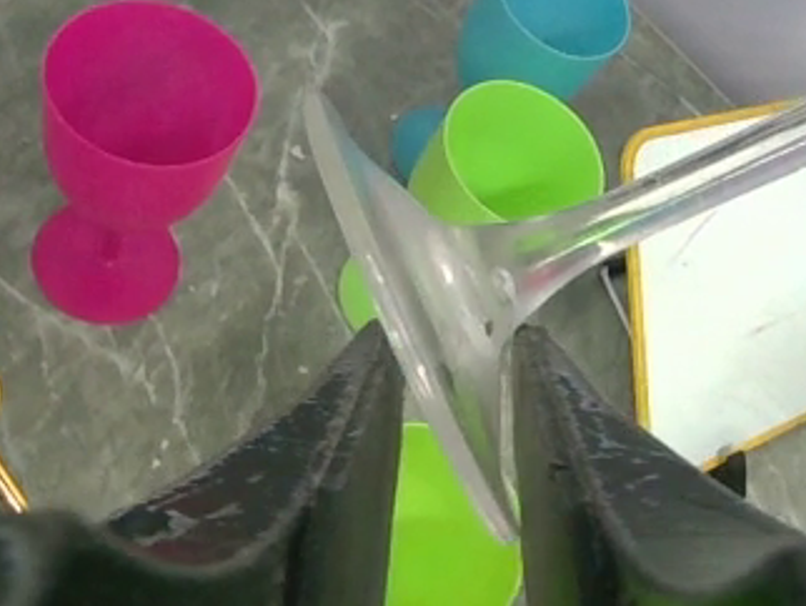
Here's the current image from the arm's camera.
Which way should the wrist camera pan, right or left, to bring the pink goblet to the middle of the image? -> left
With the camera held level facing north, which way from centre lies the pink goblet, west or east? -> west
